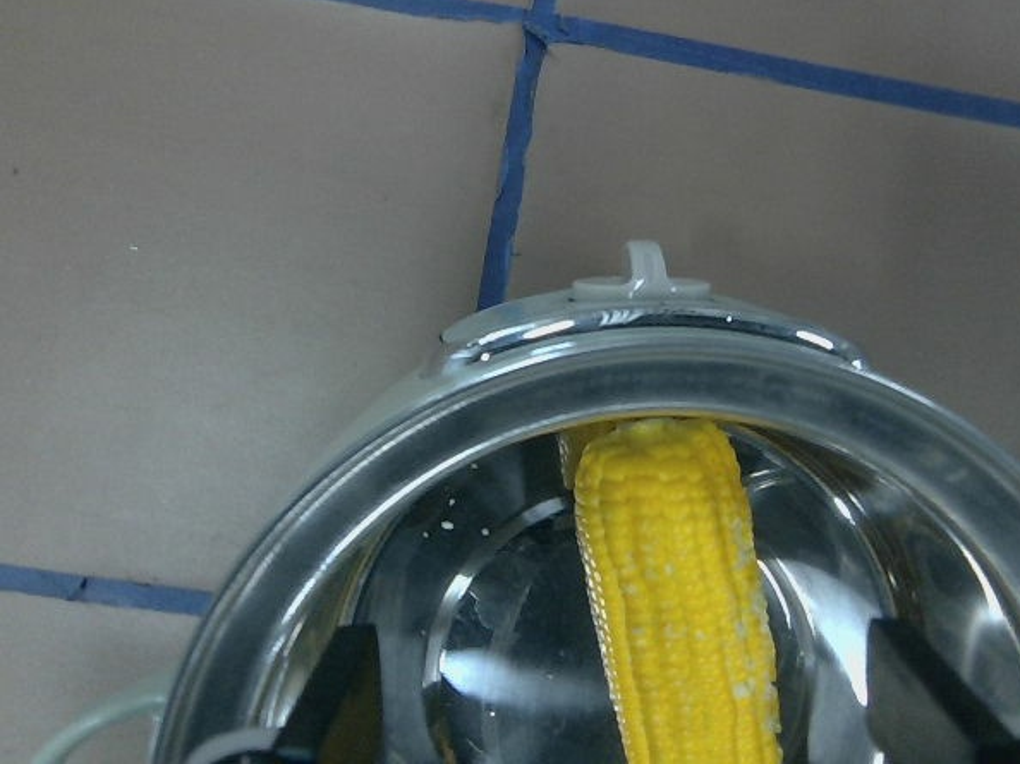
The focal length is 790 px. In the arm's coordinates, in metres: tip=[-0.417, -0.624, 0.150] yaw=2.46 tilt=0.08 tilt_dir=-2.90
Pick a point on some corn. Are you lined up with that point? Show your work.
Corn: at (661, 502)
Where the gripper would land: (589, 553)
Gap right in the image ≈ 0.019 m
Gap up in the image ≈ 0.015 m
Image right, in the arm's axes = (cos(yaw), sin(yaw)) = (cos(2.46), sin(2.46)) = (-0.777, 0.630)
Image up, in the arm's axes = (-sin(yaw), cos(yaw)) = (-0.630, -0.777)
Move = gap right · image right + gap up · image up = 0.019 · (-0.777, 0.630) + 0.015 · (-0.630, -0.777) = (-0.024, 0.000) m
Goal = tip + move = (-0.417, -0.624) + (-0.024, 0.000) = (-0.441, -0.624) m
Length of the move = √((-0.024)² + 0.000²) = 0.024 m
Lined up (within 0.02 m)? 0.024 ≥ 0.02, so no
